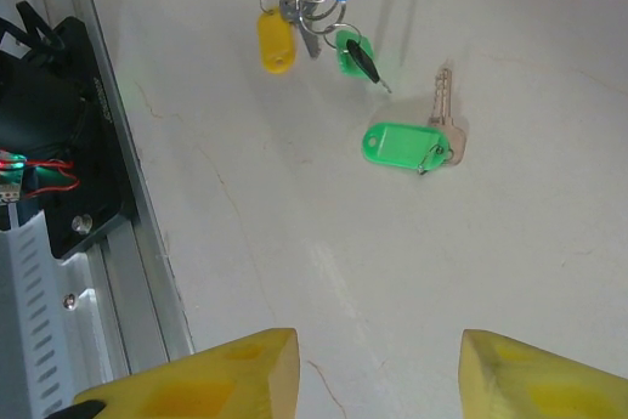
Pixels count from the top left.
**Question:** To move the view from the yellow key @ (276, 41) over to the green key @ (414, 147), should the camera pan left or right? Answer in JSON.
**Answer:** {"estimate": "right"}

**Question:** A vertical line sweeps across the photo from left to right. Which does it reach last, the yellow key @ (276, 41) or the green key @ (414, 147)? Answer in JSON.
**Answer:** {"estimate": "the green key"}

